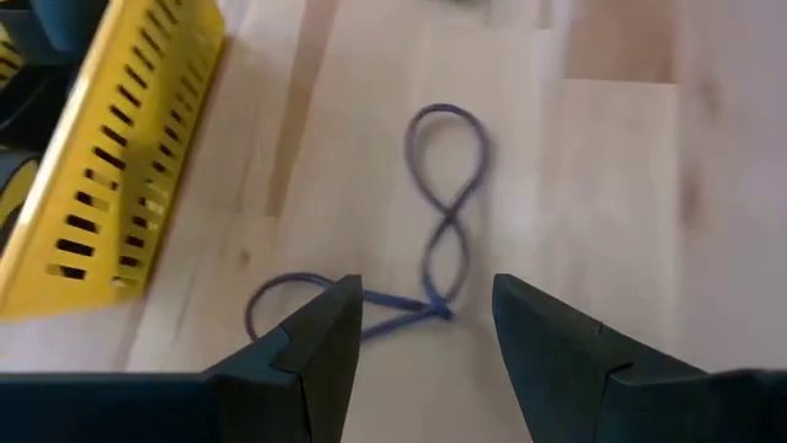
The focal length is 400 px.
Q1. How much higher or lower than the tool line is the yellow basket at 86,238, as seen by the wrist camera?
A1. 1.1 cm up

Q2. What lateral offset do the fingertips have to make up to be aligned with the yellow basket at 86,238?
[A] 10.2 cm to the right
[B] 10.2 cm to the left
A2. B

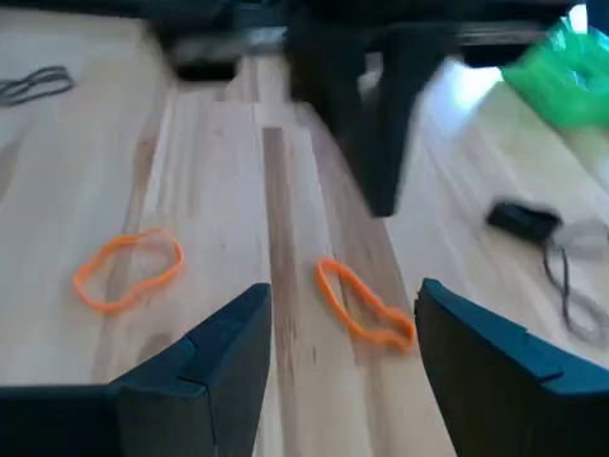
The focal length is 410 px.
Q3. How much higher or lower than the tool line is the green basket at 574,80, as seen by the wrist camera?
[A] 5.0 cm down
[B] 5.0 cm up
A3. B

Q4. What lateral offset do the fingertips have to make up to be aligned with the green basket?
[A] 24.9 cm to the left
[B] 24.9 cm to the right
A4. B

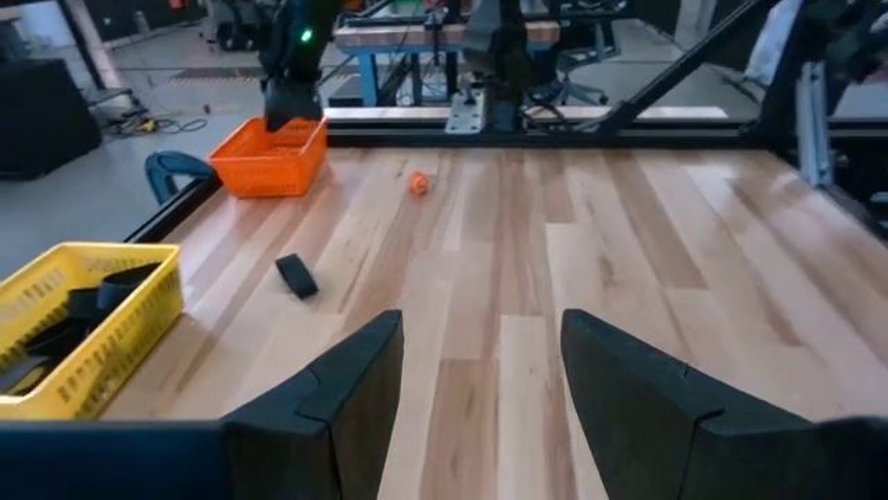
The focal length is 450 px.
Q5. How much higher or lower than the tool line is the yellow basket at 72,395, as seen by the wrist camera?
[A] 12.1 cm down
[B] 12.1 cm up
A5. A

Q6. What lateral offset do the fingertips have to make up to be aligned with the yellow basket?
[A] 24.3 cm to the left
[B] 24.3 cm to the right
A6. A

